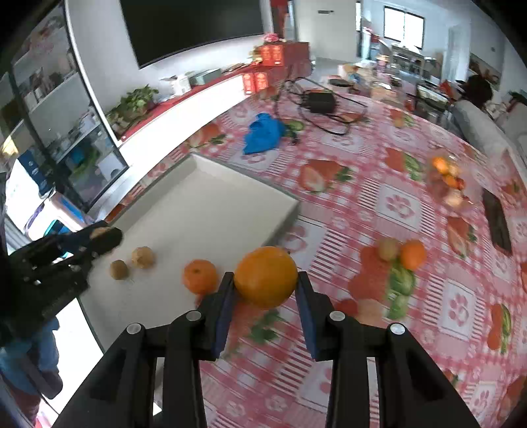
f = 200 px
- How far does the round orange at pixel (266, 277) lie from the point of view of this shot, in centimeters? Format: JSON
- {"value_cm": 10.0}
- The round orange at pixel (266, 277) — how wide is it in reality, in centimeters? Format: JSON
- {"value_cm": 3.4}
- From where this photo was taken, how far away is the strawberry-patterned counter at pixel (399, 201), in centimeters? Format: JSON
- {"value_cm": 25.6}
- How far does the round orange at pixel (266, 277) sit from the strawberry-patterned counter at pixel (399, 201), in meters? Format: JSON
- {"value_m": 0.260}
